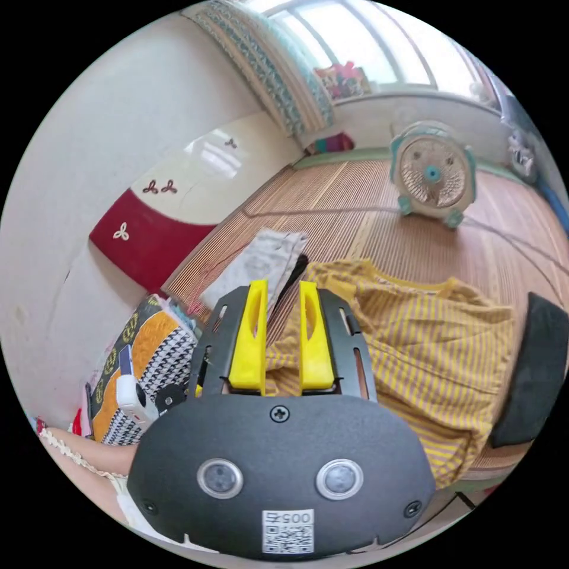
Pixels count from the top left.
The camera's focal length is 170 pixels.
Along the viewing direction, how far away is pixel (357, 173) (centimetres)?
89.8 centimetres.
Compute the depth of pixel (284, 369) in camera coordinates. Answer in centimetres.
41.7 centimetres.
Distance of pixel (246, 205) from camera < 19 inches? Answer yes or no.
No.
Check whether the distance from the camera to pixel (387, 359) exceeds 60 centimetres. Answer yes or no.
No.
